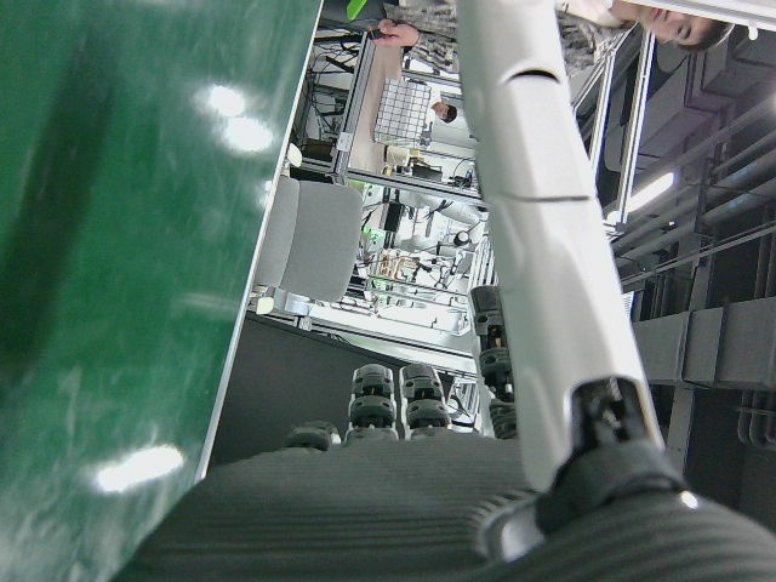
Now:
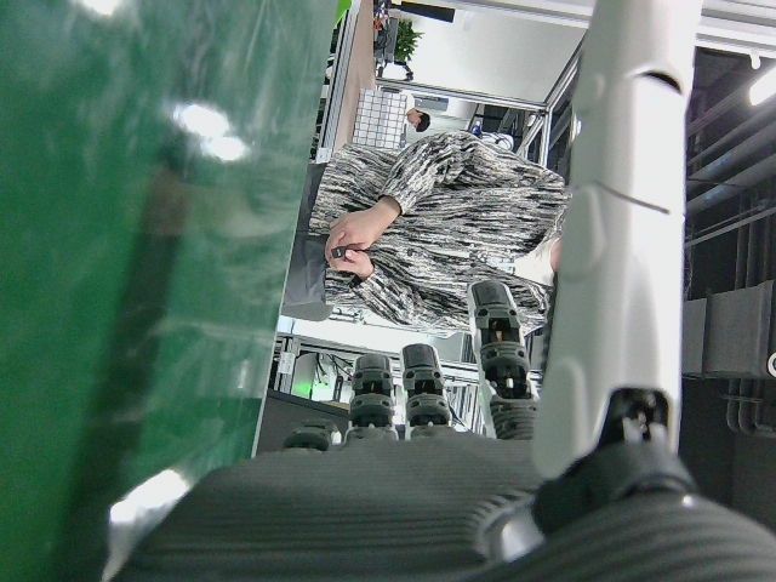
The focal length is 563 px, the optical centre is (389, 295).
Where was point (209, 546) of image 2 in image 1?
moved
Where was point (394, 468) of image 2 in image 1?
moved
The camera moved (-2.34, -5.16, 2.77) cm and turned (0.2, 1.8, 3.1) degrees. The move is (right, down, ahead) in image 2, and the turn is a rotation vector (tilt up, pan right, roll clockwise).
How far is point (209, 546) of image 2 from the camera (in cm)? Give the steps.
In image 1: it moved, so can't triangulate
Depth by eye ≈ 16.9 cm
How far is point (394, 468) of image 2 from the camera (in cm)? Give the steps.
In image 1: it moved, so can't triangulate
Depth by eye ≈ 20.6 cm
